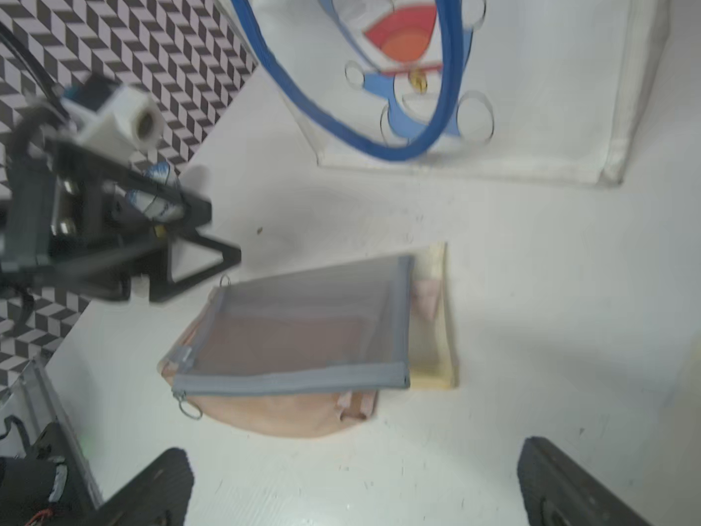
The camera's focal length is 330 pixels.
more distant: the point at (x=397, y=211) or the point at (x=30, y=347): The point at (x=30, y=347).
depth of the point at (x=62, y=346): 511 millimeters.
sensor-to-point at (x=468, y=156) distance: 309 millimeters.
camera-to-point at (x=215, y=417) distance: 314 millimeters.
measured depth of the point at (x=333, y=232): 373 millimeters.
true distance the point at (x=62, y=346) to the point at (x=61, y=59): 416 millimeters.
